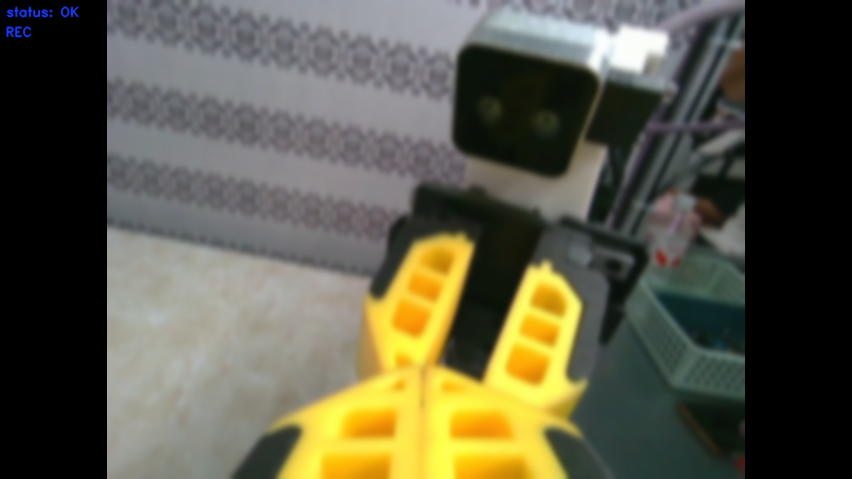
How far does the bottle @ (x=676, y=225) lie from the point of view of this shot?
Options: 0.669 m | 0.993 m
0.669 m
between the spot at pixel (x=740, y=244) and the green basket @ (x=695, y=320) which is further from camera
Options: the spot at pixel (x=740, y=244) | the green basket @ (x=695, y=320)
the spot at pixel (x=740, y=244)
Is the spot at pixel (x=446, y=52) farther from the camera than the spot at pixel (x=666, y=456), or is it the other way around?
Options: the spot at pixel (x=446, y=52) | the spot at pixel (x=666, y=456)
the spot at pixel (x=446, y=52)
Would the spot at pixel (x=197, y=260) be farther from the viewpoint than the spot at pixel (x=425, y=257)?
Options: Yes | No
Yes
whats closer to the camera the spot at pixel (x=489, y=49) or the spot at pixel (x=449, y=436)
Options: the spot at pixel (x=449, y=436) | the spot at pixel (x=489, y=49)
the spot at pixel (x=449, y=436)
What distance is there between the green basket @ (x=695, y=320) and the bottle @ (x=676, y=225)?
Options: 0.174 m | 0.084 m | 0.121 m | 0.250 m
0.174 m
